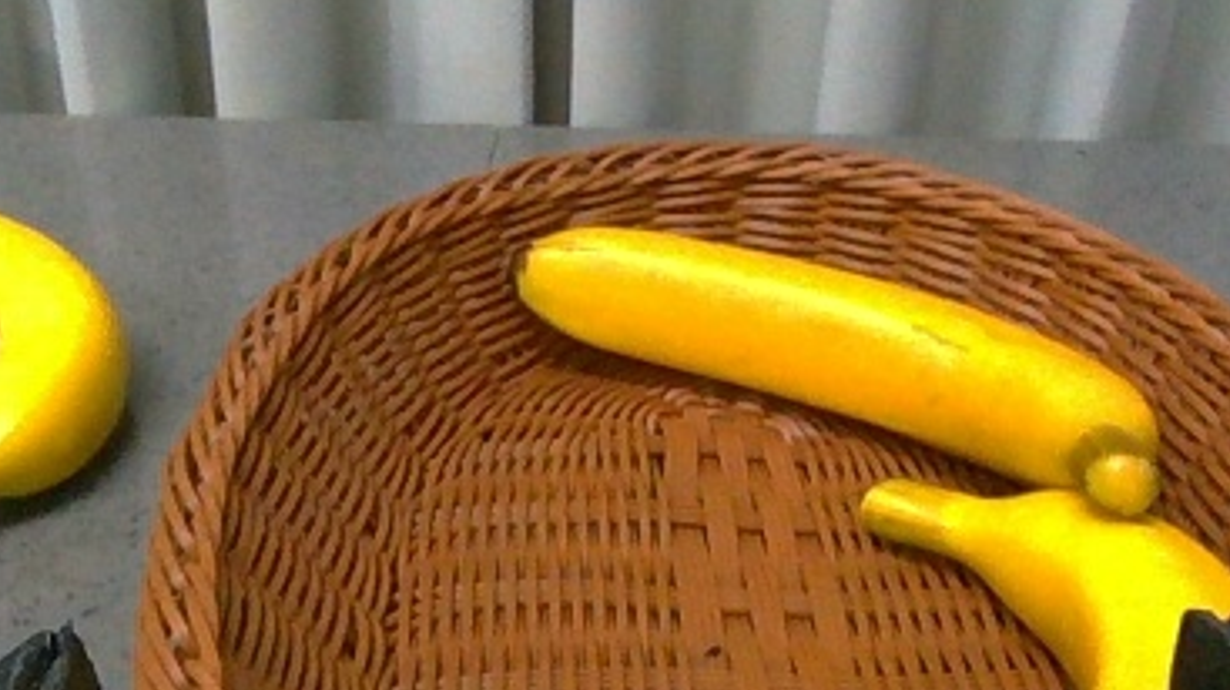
Question: Find the true width of the largest banana at (x=879, y=353).
A) 38mm B) 24mm
Answer: A

Question: How long is the largest banana at (x=879, y=353)?
A) 35mm B) 60mm C) 104mm D) 179mm
Answer: D

Question: What depth does the camera see the largest banana at (x=879, y=353) at?
A) 590mm B) 362mm
Answer: B

